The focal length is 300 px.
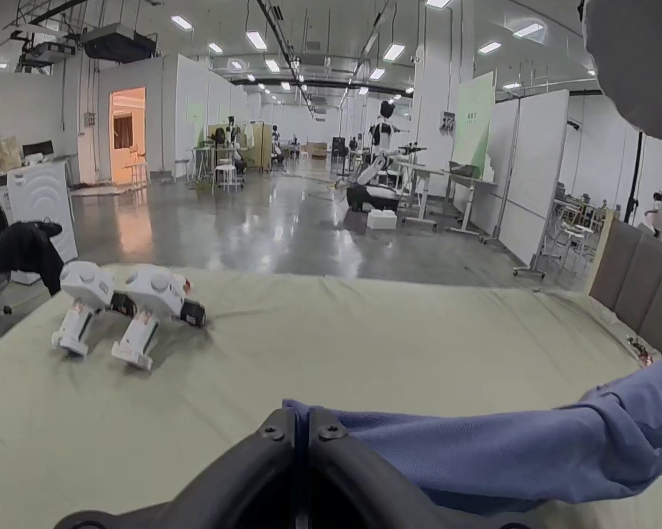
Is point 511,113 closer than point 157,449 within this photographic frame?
No

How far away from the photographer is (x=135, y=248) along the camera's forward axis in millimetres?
2433

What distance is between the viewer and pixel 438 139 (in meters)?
5.197

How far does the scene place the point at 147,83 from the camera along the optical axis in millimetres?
5038

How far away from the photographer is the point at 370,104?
6365 mm

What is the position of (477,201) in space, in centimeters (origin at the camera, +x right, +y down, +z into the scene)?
(205.7, -89.8, 392.9)

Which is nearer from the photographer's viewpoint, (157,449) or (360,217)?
(157,449)

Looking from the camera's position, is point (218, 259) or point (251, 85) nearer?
point (218, 259)

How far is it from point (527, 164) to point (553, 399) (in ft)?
9.855

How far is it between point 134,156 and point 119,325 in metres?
6.891

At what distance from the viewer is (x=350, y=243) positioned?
2917mm

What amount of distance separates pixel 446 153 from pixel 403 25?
9.930 feet

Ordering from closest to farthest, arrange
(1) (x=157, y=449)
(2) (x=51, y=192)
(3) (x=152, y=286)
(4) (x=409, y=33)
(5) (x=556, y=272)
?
(1) (x=157, y=449), (3) (x=152, y=286), (2) (x=51, y=192), (5) (x=556, y=272), (4) (x=409, y=33)

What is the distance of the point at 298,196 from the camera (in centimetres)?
473.5

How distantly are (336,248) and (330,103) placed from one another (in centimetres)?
516.0

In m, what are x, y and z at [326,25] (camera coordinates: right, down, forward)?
(0.039, -5.714, 5.828)

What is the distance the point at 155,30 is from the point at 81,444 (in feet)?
25.565

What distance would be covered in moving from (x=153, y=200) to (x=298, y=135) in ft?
12.405

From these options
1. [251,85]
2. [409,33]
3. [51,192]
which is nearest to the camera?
[51,192]

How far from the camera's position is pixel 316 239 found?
116.32 inches

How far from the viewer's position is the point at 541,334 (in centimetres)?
73.5

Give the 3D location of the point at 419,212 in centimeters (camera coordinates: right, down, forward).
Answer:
(115.2, -68.1, 383.1)

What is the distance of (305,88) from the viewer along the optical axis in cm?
632.9
